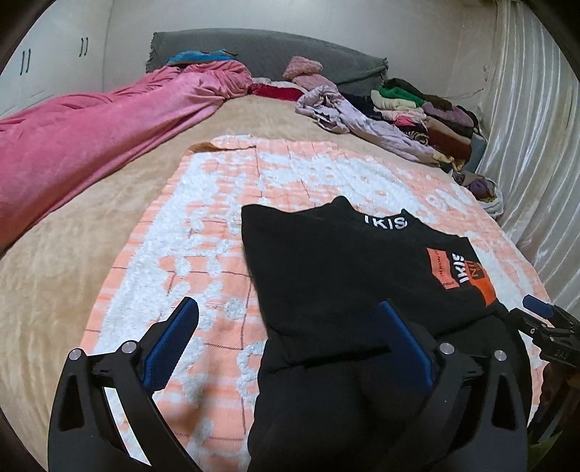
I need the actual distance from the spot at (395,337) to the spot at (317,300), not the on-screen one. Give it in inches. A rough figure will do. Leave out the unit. 4
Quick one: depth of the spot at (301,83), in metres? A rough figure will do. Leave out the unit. 1.36
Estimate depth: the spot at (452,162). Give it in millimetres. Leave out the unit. 1418
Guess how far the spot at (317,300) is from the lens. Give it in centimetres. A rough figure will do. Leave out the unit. 18
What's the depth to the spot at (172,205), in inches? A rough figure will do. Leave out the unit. 11
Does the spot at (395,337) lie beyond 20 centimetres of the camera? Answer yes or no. no
